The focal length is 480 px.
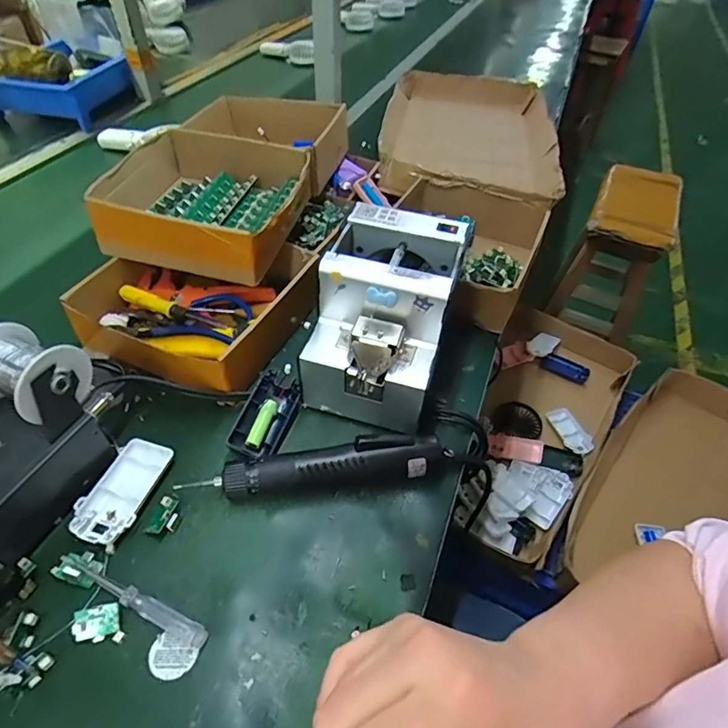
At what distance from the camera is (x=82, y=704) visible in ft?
1.098

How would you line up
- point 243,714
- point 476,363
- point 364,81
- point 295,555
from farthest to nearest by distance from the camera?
point 364,81
point 476,363
point 295,555
point 243,714

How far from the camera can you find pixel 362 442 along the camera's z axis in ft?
1.413

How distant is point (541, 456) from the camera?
2.688 ft

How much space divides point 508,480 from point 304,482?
45.4 cm

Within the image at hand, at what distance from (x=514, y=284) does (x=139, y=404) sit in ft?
1.536

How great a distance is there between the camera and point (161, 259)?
20.94 inches

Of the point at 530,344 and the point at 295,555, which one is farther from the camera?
the point at 530,344

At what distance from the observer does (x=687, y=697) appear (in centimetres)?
24.7

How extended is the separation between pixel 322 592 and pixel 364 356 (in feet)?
0.650

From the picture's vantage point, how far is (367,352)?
0.437 meters

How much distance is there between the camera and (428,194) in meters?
0.725

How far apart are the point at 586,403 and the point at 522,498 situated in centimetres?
31.9

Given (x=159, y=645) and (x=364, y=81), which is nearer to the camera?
(x=159, y=645)

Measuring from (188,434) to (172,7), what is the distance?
128.0 centimetres

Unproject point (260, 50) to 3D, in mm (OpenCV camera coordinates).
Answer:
(-277, -842, 1284)

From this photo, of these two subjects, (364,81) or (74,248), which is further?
(364,81)

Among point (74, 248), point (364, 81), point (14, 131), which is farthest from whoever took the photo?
point (364, 81)

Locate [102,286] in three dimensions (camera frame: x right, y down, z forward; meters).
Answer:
(-0.296, -0.088, 0.545)

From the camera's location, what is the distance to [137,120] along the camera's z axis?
41.29 inches

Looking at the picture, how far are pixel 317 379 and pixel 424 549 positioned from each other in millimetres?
180

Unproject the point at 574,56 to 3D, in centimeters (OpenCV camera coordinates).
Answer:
(61.3, -89.4, 138.9)

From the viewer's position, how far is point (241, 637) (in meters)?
0.364
